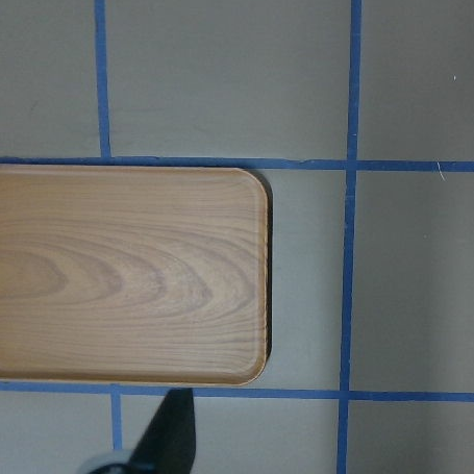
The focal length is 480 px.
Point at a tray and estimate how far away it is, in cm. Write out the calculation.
Position in the image: (108, 273)
Endpoints: (114, 380), (118, 167)
Apparent span = sqrt((118 - 114)^2 + (380 - 167)^2) = 213 px
True span ≈ 22.3 cm
Depth = focal length * true span / apparent span = 480 * 22.3 / 213 = 50.3 cm
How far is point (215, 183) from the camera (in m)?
0.474
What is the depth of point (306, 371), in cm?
50.3
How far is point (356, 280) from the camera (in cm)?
48.8
